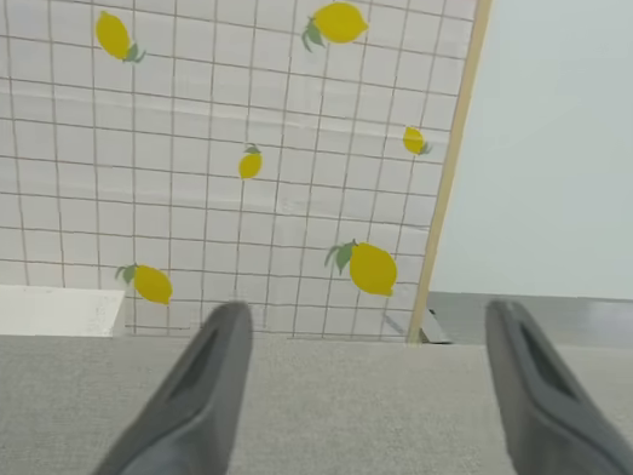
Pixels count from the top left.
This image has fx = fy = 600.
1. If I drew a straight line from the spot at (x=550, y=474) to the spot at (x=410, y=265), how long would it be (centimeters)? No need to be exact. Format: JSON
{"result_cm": 86}
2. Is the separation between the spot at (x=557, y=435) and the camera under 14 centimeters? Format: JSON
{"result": true}
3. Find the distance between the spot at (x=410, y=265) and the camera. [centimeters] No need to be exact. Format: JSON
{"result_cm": 93}
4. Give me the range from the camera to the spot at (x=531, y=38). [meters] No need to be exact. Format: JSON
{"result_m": 0.96}
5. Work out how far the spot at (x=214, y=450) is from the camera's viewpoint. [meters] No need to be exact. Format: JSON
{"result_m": 0.08}
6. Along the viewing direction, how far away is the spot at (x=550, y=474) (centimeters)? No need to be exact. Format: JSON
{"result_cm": 7}
